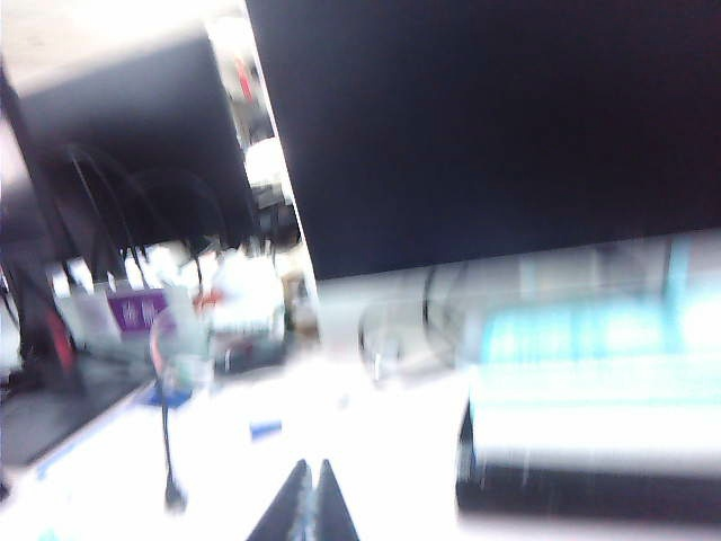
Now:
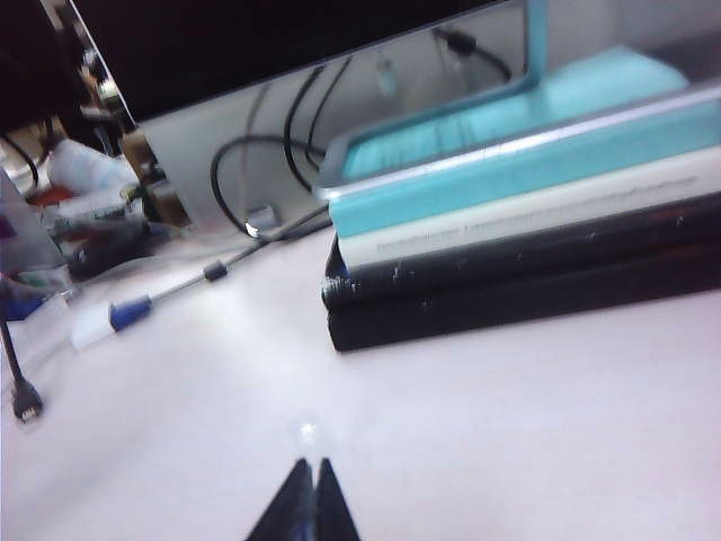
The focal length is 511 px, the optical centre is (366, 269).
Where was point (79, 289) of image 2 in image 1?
[220, 384]
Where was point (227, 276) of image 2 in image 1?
[353, 401]
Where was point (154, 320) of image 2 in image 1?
[287, 435]
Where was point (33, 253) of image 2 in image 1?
[187, 342]
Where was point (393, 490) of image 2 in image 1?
out of view
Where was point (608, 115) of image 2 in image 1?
out of view
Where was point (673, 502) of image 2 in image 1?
out of view
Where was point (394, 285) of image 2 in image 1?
[523, 471]
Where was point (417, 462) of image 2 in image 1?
out of view
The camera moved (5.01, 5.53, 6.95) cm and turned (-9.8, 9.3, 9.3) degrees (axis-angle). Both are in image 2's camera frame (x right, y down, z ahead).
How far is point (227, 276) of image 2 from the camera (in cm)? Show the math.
In image 1: (353, 401)
Lens distortion: small
Corrected for the turn = (353, 401) rotated by (9.8, -9.3, -9.3) degrees = (285, 319)
Disparity in x = 285 - 227 = 58 px
Pixels from centre = 285 - 366 = -81 px
Depth = (focal length × move right - pixels from centre × move ahead) / disparity = (511 × 5.01 - (-81) × 6.95) / 58 = (2560.11 - (-562.95)) / 58 = 3123.06 / 58 = 53.8 cm
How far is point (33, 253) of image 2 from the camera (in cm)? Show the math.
In image 1: (187, 342)
Lens distortion: small
Corrected for the turn = (187, 342) rotated by (9.8, -9.3, -9.3) degrees = (99, 293)
Disparity in x = 99 - 33 = 66 px
Pixels from centre = 99 - 366 = -267 px
Depth = (focal length × move right - pixels from centre × move ahead) / disparity = (511 × 5.01 - (-267) × 6.95) / 66 = (2560.11 - (-1855.65)) / 66 = 4415.76 / 66 = 66.9 cm
